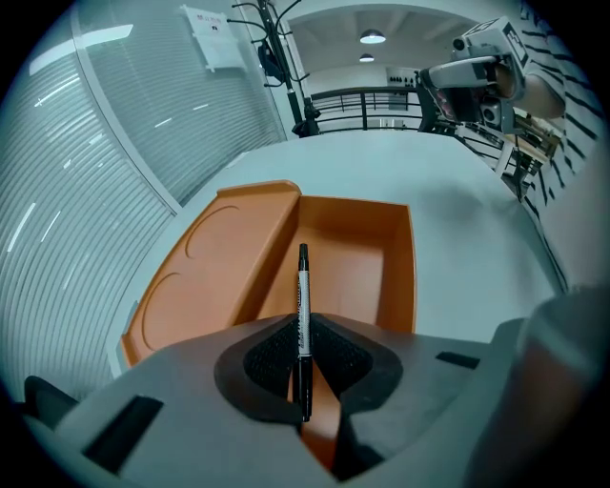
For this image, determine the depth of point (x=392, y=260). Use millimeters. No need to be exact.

Its depth is about 143 mm.

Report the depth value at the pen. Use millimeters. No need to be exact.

Maybe 115 mm.

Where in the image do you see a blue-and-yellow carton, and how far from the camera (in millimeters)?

This photo doesn't show any blue-and-yellow carton.

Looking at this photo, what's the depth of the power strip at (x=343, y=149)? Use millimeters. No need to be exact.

No power strip in view, so I can't say.

